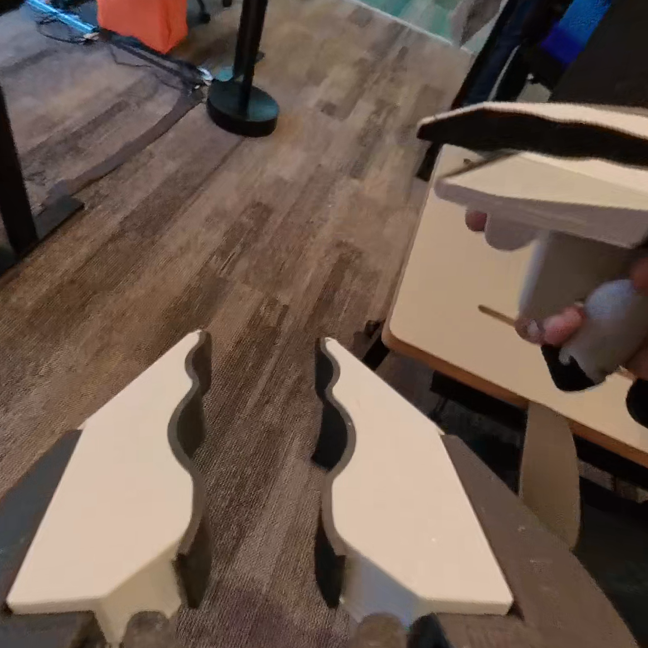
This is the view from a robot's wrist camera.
The spot at 291,311 closer than the spot at 352,483? No.
Need the camera-distance difference: the spot at 632,94 minus the spot at 643,288. Roughly is fine. How much farther the spot at 632,94 is than the spot at 643,288 from the camera: 4 feet.
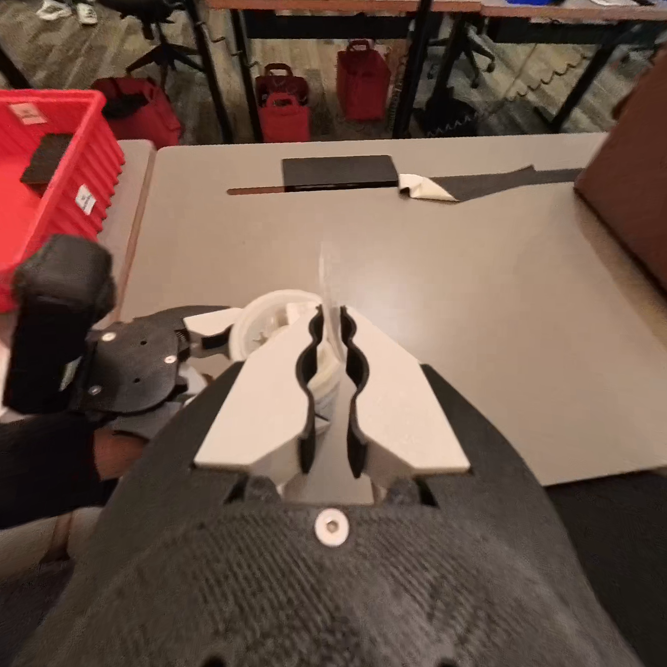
The spot at 509,176 closer than the spot at 534,464? No.
Need the camera-distance difference: the spot at 537,47 minus the spot at 650,14. Roughly is fine. How much farther the spot at 537,47 is than the spot at 650,14 from the camera: 5 feet.
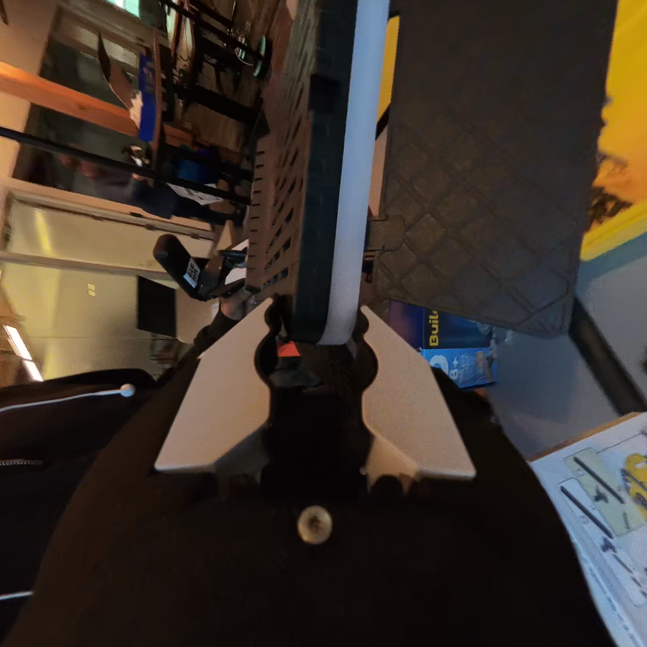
The spot at 241,81 closer than the spot at 569,166? No.
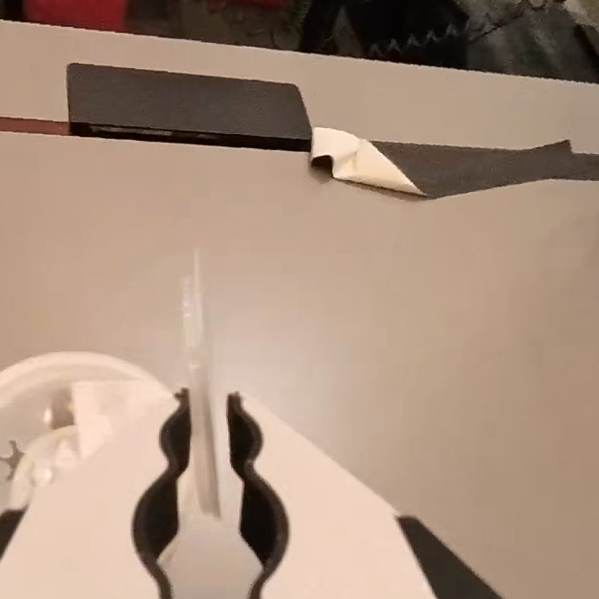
The spot at 146,1 closer than the spot at 51,363? No.
